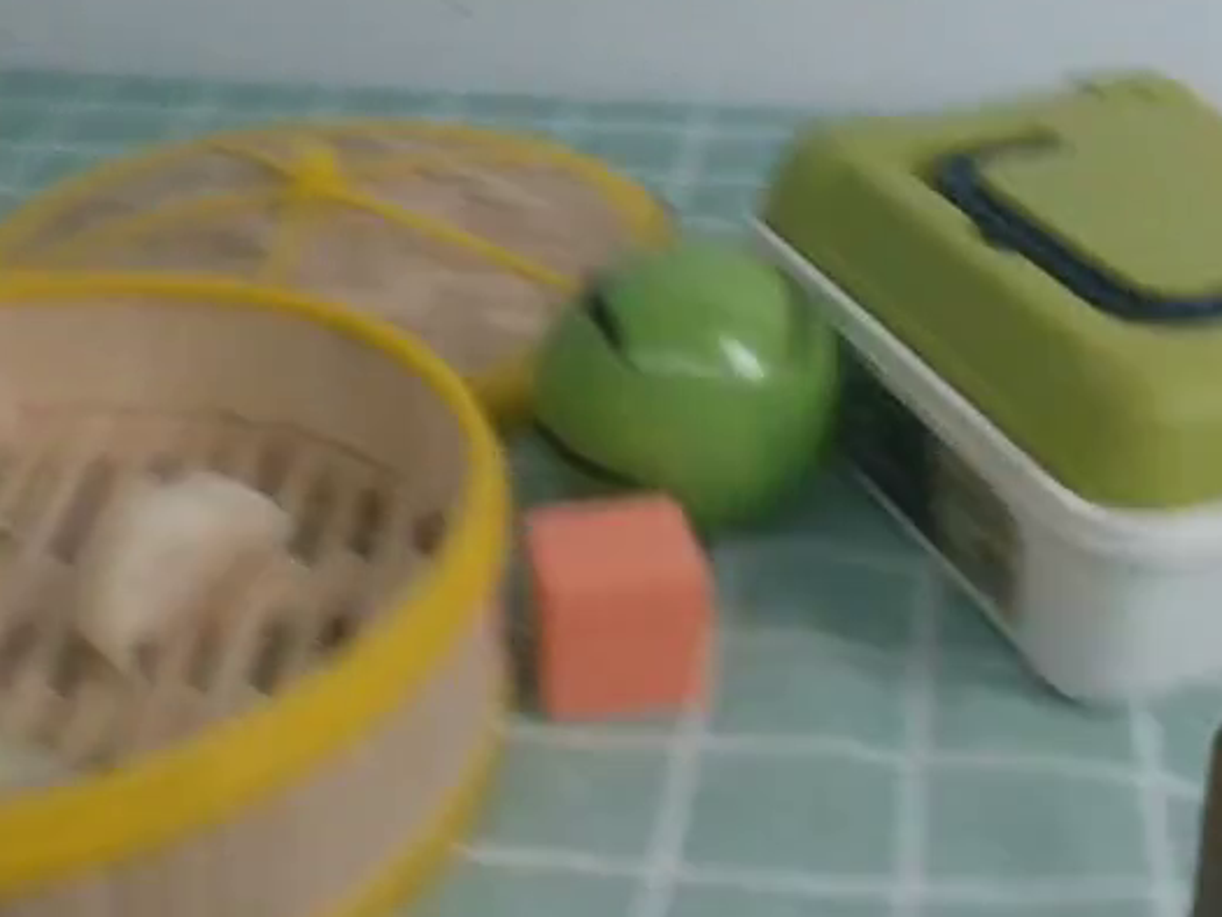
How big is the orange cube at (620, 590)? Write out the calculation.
True size ≈ 4.6 cm
Edge pixels: (614, 499), (630, 715)
Size in pixels = √((630 - 614)² + (715 - 499)²) = 217 px
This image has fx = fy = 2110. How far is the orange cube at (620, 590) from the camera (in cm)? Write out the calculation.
Distance = focal length · true size / size in pixels = 2110 · 4.6 / 217 = 44.7 cm
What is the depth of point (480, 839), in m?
0.425
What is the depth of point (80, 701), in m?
0.422
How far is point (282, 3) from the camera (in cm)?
80.2
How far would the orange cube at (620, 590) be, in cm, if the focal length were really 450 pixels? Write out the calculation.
Distance = focal length · true size / size in pixels = 450 · 4.6 / 217 = 9.5 cm
